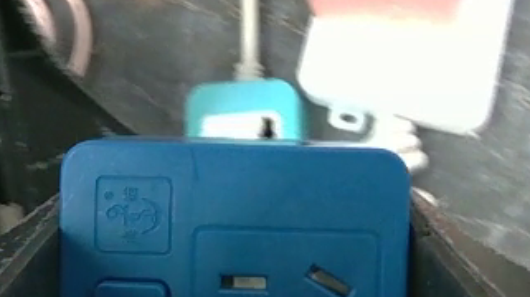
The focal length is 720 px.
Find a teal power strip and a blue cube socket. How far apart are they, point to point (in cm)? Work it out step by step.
Teal power strip: at (235, 111), depth ≈ 30.3 cm
Blue cube socket: at (235, 240), depth ≈ 11.7 cm
Difference across the image ≈ 2.4 cm
Depth difference = 30.3 - 11.7 = 18.6 cm
Distance = √(difference across the image² + depth difference²) = √(2.4² + 18.6²) = 18.8 cm
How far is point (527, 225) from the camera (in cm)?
29.8
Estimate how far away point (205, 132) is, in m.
0.305
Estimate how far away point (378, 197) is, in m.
0.117
